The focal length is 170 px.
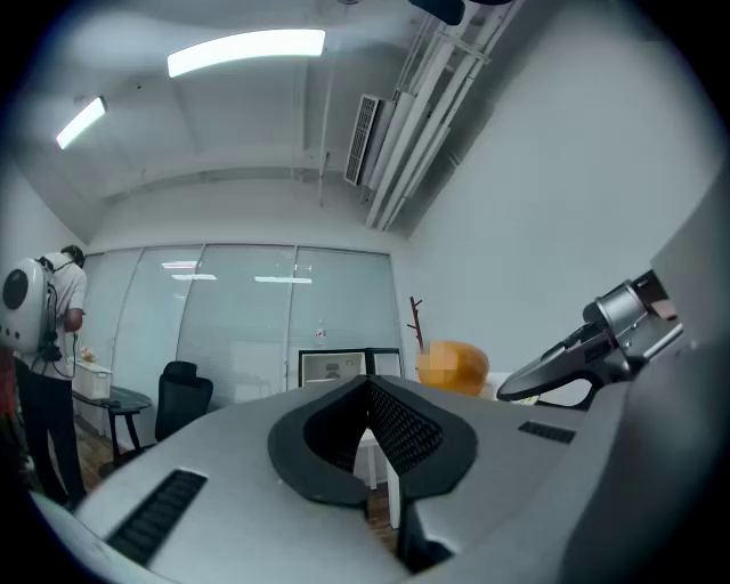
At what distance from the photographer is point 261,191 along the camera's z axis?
1.974 meters

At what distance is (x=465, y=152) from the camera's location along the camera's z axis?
1138 mm

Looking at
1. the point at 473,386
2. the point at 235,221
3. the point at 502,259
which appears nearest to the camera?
the point at 473,386

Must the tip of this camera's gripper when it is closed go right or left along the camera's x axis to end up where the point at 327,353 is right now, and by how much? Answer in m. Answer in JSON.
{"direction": "left", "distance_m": 0.238}

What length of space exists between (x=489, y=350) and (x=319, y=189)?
2.313 meters

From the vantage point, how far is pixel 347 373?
113.5 centimetres

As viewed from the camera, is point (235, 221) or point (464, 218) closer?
point (464, 218)

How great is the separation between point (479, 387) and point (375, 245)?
1.999 metres

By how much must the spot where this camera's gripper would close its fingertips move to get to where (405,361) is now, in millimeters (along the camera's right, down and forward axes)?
(365, 625, 1459)

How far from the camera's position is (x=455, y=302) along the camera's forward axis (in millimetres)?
1349

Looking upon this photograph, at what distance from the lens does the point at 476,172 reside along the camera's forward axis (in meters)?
1.072

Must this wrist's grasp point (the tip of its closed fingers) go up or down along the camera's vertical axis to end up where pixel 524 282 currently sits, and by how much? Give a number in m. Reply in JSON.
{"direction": "up", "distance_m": 0.103}

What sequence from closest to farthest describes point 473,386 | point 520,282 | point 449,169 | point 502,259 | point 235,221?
point 473,386 < point 520,282 < point 502,259 < point 449,169 < point 235,221

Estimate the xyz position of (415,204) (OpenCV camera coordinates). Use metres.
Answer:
(0.627, -1.106, 2.026)

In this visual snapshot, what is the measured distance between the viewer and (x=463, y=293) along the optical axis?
1.262 metres

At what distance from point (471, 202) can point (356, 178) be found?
1.146 metres

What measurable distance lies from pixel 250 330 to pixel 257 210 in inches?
58.66

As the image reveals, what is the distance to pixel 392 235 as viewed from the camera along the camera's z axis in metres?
2.179

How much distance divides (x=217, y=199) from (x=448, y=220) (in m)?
2.911

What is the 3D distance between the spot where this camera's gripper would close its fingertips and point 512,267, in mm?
1173

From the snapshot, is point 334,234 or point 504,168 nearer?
point 504,168

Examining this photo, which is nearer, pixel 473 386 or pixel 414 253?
pixel 473 386

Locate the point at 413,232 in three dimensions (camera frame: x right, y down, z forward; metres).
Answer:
(0.594, -0.749, 2.084)

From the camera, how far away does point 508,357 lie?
84.1 cm

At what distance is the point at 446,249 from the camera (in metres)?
1.479

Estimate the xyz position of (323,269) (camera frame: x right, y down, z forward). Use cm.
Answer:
(-45.4, -22.1, 175.9)

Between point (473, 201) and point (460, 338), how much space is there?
1.097 meters
